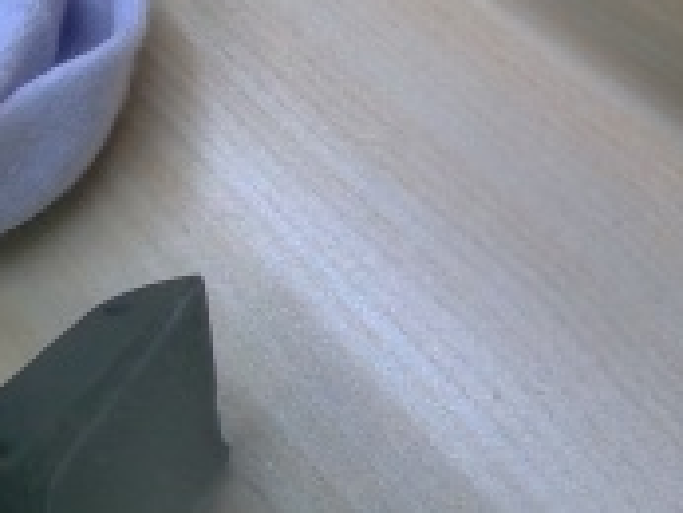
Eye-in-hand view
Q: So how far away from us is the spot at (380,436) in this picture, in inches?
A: 4.0 inches
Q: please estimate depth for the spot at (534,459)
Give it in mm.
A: 97 millimeters
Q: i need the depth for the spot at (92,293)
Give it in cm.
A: 11.8 centimeters
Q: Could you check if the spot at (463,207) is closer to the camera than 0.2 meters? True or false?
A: True
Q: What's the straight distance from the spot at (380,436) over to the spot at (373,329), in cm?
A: 1.4 centimeters
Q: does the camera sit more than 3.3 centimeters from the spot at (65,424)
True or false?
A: True
